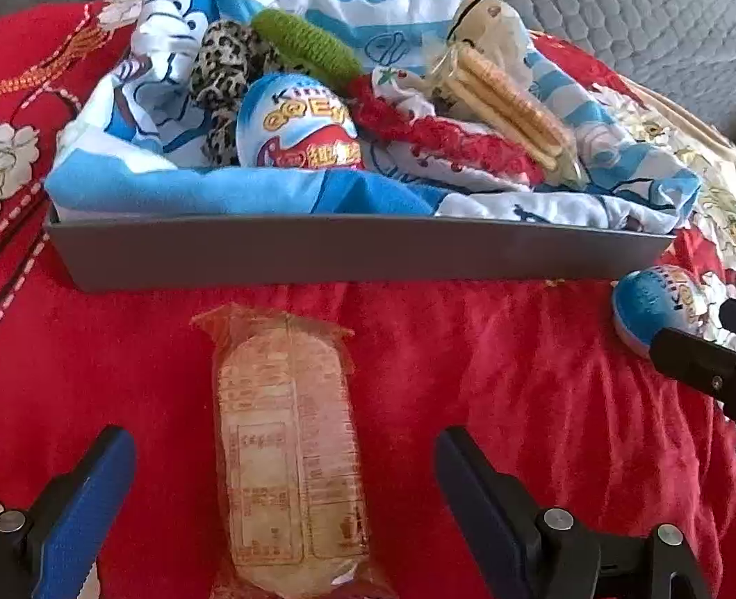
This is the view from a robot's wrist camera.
Of the surface at [377, 398] and the surface at [166, 106], the one sitting further away is the surface at [166, 106].
Between the surface at [627, 239] and the surface at [96, 404], the object deeper in the scene is the surface at [627, 239].
Depth-wise, of the surface at [278, 97] and the surface at [549, 29], the nearer is the surface at [278, 97].
